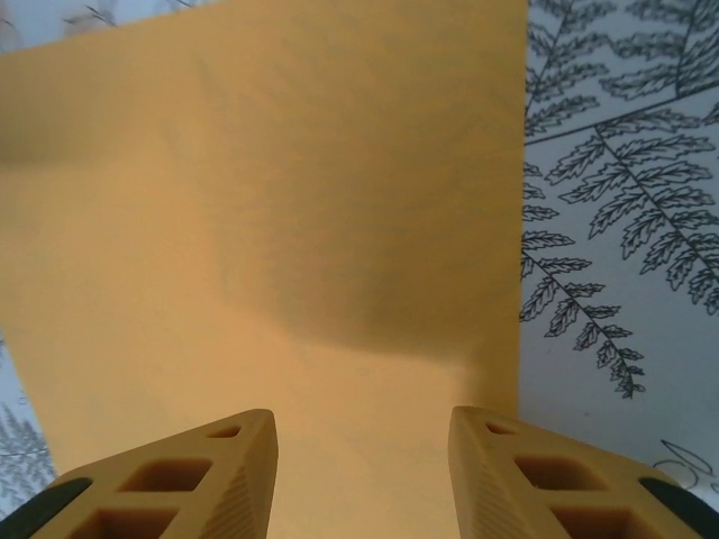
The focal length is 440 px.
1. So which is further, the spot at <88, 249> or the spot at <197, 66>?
the spot at <88, 249>
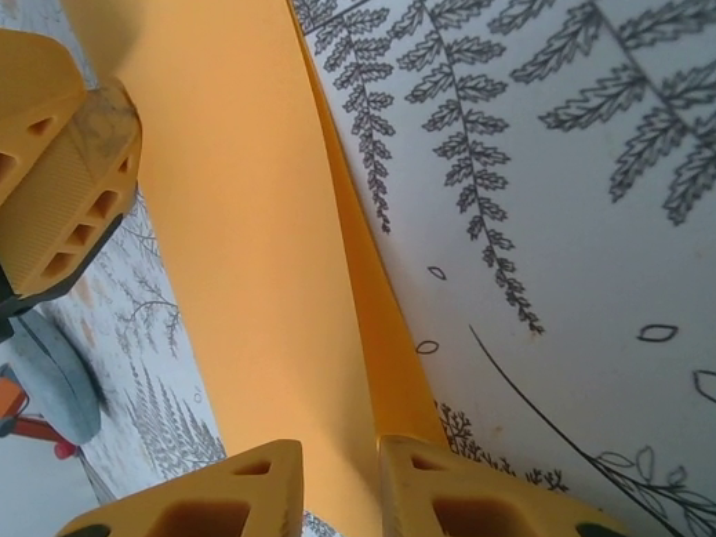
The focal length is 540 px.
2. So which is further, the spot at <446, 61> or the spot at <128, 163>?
the spot at <128, 163>
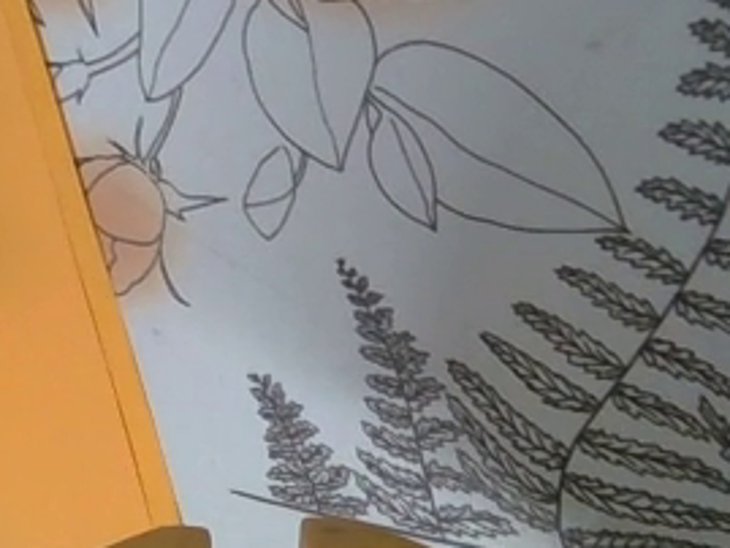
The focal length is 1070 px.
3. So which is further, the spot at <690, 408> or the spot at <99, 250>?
the spot at <99, 250>
